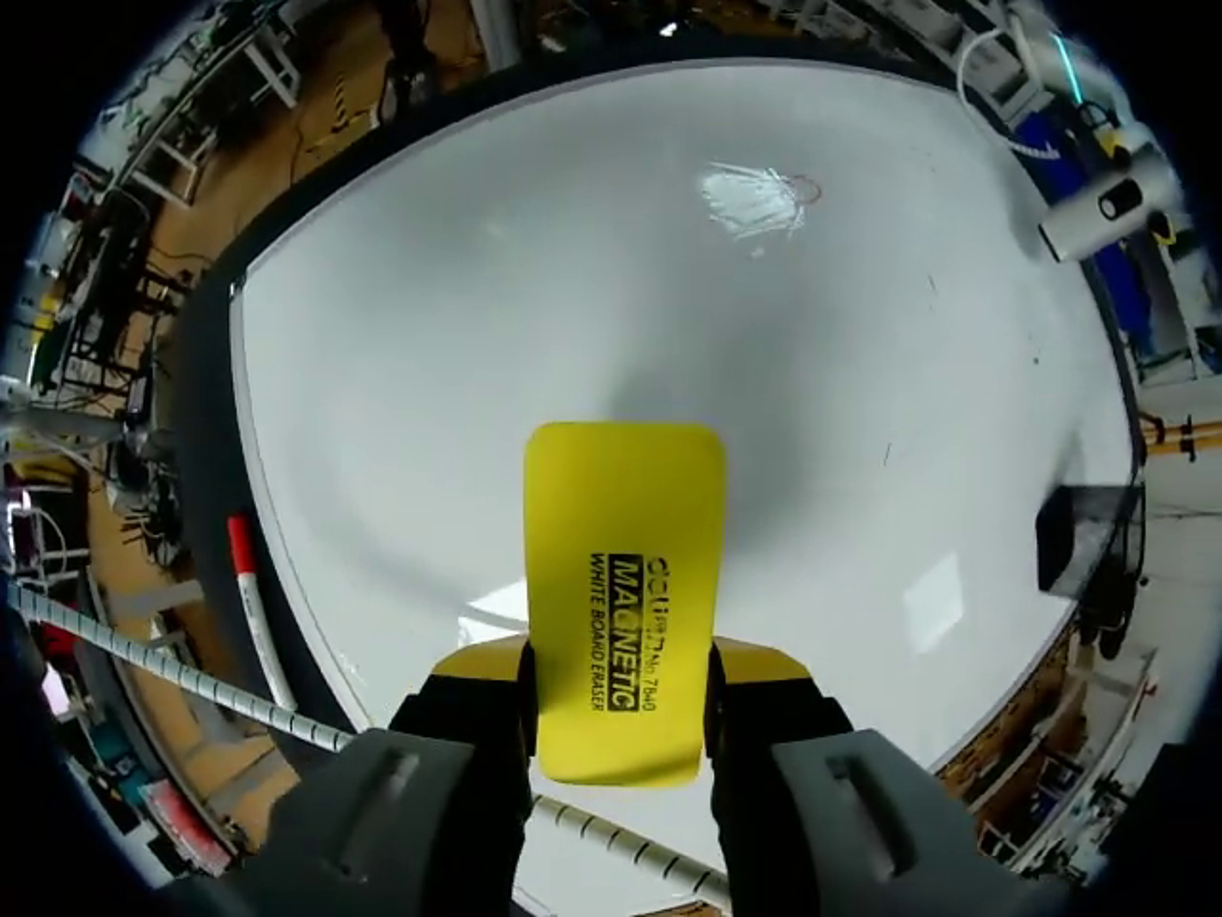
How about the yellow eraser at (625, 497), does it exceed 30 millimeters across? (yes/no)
yes

